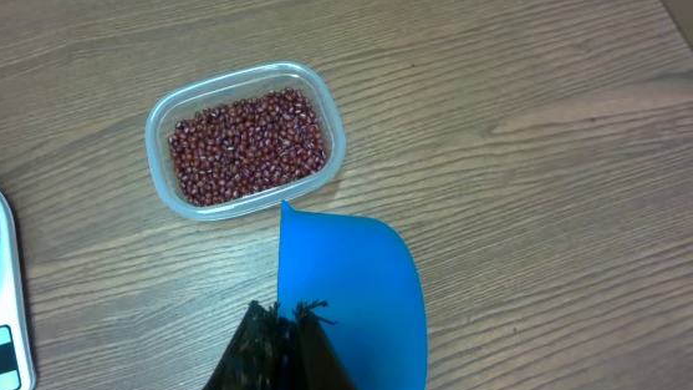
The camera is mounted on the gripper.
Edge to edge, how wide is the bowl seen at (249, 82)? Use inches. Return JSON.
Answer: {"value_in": 6.4}
